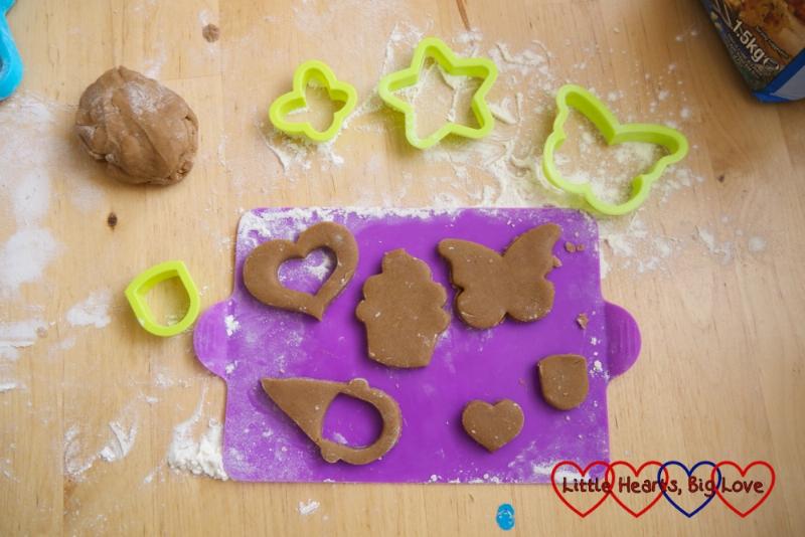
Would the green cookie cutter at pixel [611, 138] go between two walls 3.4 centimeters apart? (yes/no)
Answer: no
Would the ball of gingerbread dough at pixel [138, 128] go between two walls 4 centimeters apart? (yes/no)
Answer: no
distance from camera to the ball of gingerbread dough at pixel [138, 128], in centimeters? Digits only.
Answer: 64.5
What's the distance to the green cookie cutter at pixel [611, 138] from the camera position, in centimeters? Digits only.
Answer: 67.9
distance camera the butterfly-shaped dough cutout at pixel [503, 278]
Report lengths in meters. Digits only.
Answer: 0.652
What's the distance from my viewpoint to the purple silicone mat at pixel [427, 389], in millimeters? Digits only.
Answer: 652
